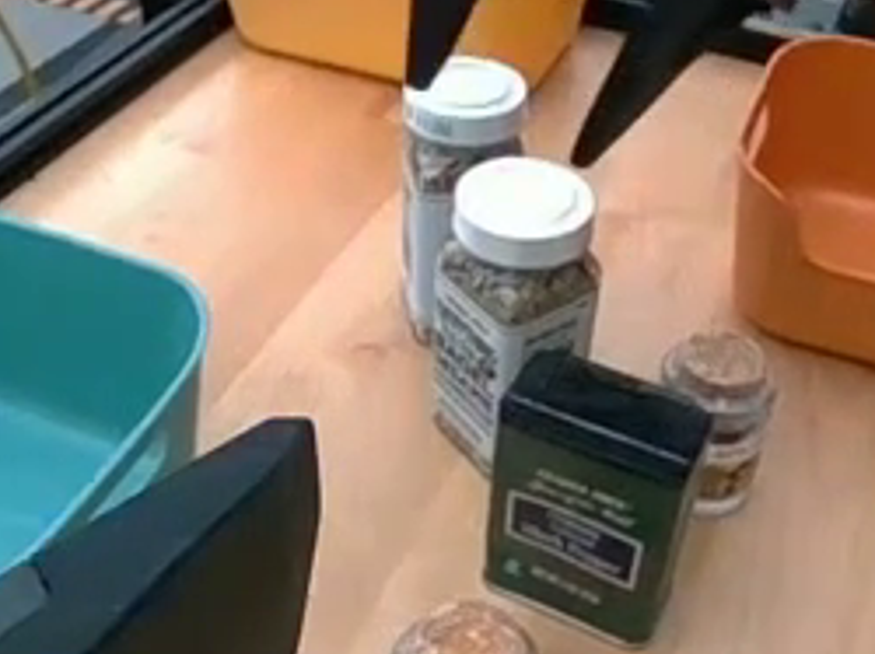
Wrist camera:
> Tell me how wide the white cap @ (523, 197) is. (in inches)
1.7
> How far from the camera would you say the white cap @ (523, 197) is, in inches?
14.7
